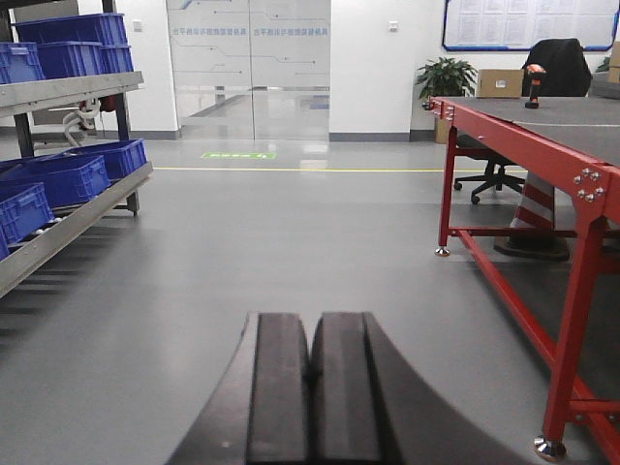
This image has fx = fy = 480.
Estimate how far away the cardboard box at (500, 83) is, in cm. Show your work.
Actual size ≈ 22.7 cm
Edge pixels: (478, 83), (521, 83)
Size in the image = 521 - 478 = 43 px
Distance = focal length * actual size / size in the image = 480 * 22.7 / 43 = 253.4 cm
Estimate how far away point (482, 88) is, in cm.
273.2
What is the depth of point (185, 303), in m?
2.04
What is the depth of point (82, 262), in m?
2.45
